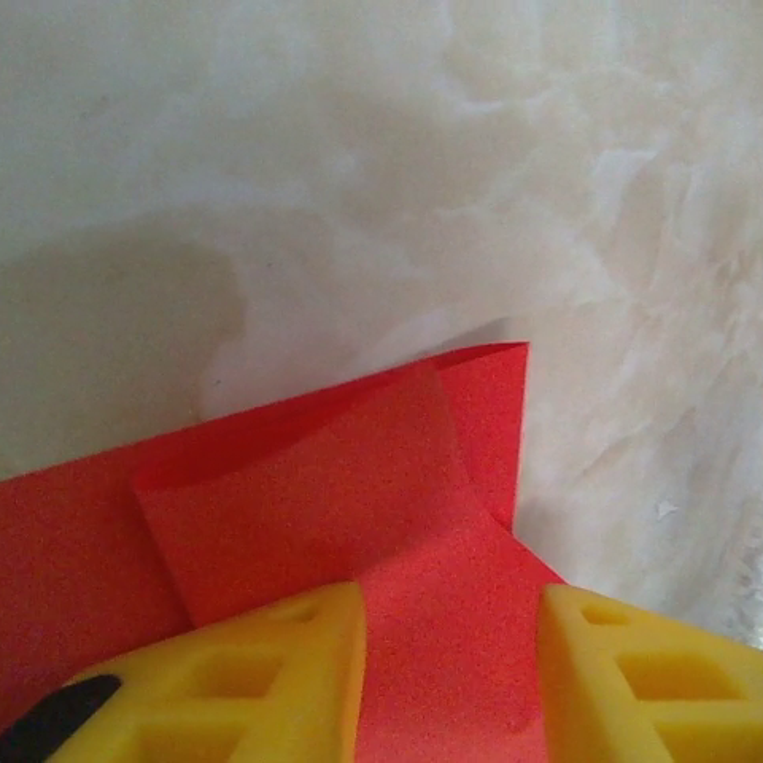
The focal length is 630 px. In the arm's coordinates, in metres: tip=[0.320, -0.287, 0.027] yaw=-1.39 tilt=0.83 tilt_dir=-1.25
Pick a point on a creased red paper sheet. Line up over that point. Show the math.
Creased red paper sheet: pixel (59, 579)
Spot straight below the gripper: (408, 588)
Error right in the image ≈ -0.045 m
Error up in the image ≈ 0.023 m
Image right, in the arm's axes = (cos(yaw), sin(yaw)) = (cos(-1.39), sin(-1.39)) = (0.180, -0.984)
Image up, in the arm's axes = (-sin(yaw), cos(yaw)) = (0.984, 0.180)
Move = error right * image right + error up * image up = -0.045 * (0.180, -0.984) + 0.023 * (0.984, 0.180) = (0.015, 0.048) m
New position = tip + move = (0.320, -0.287) + (0.015, 0.048) = (0.335, -0.239) m
Length of the move = sqrt(0.015^2 + 0.048^2) = 0.050 m
Lined up to begin with (within 0.02 m)? 0.050 >= 0.02, so no
